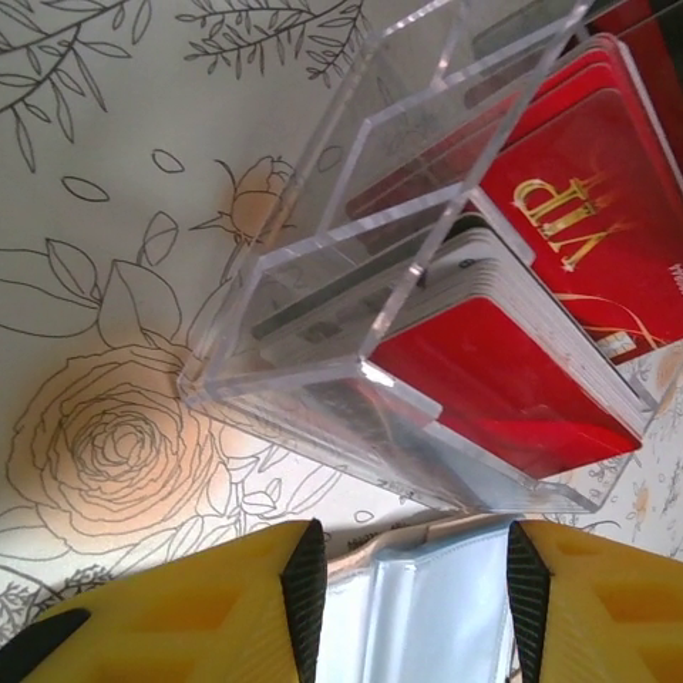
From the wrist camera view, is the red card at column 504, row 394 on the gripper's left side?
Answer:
No.
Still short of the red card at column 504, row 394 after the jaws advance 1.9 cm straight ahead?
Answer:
Yes.
